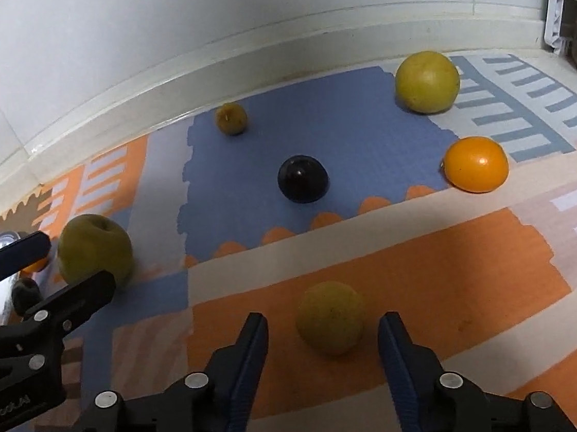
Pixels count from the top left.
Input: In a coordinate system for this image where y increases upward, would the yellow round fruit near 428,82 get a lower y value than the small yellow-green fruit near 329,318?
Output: No
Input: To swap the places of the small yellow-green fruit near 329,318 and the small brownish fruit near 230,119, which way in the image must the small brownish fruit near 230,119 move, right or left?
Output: Right
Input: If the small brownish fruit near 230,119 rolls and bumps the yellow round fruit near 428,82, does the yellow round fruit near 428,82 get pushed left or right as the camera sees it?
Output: Right
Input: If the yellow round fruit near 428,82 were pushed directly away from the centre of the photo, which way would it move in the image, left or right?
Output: Right
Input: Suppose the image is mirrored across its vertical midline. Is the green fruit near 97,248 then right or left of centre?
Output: Right
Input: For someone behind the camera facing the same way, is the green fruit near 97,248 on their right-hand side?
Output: No
